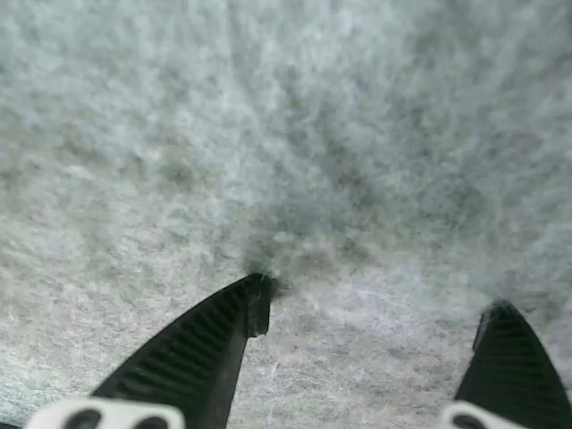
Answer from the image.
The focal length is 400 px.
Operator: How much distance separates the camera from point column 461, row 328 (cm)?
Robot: 11.5 cm
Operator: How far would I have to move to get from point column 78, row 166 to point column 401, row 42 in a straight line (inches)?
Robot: 2.8 in
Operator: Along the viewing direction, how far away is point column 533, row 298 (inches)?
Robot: 4.0 in
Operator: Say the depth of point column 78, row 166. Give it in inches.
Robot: 3.5 in
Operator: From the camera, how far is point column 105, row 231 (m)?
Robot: 0.103 m
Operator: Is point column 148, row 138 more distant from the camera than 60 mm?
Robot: yes
